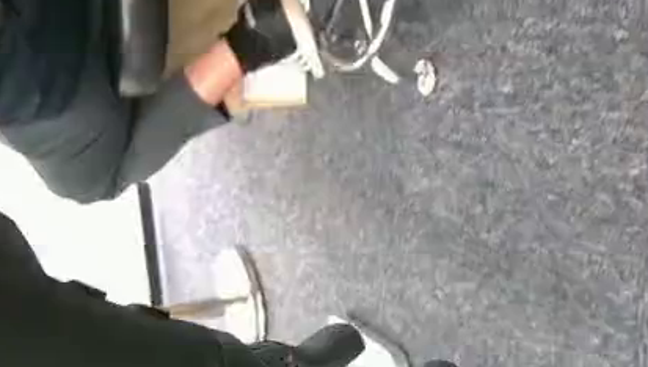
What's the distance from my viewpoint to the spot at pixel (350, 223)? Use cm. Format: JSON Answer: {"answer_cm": 144.8}
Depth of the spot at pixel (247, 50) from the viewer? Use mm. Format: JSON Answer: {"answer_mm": 1164}
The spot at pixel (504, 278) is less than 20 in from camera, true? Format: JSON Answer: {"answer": false}
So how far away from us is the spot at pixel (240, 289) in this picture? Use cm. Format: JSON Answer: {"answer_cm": 222.3}
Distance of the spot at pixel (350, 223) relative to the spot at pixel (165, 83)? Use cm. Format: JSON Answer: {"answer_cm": 48.2}
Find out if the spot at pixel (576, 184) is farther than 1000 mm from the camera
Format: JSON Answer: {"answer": false}
